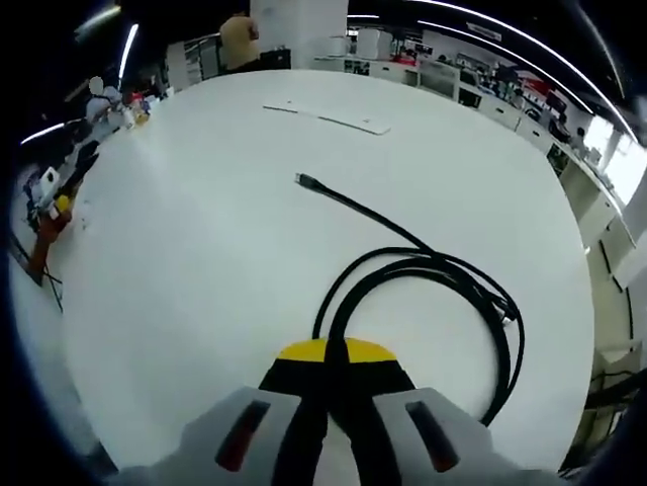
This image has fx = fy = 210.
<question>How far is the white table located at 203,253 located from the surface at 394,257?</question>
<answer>165 mm.</answer>
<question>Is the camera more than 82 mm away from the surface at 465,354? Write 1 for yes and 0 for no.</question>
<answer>1</answer>
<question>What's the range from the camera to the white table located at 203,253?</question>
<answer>165 mm.</answer>
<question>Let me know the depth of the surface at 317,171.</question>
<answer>233 mm.</answer>
